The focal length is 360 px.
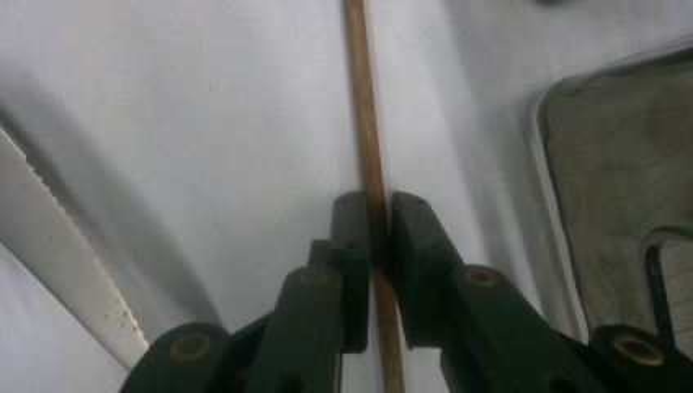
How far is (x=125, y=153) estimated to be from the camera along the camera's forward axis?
0.337 ft

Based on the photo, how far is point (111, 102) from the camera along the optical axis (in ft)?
0.329

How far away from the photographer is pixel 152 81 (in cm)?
10.0

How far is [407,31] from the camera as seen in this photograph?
0.103 metres

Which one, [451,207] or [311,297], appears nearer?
[311,297]

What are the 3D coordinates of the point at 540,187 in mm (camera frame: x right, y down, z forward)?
(62, -3, 112)

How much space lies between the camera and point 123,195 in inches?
4.12

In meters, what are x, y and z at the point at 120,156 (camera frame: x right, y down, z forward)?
(-0.066, -0.012, 0.103)

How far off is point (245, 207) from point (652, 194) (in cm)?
10.1

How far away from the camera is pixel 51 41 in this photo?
9.7 cm

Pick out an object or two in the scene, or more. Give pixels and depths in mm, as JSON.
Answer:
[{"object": "wooden chopstick", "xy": [365, 115], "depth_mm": 104}]

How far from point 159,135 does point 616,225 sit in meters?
0.124

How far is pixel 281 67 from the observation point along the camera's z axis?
0.102 meters

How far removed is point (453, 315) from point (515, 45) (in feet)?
0.274

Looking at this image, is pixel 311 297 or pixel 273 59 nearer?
pixel 311 297

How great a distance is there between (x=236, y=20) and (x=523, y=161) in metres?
0.095

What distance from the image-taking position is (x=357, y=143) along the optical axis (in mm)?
107

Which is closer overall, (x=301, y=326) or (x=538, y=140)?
(x=301, y=326)
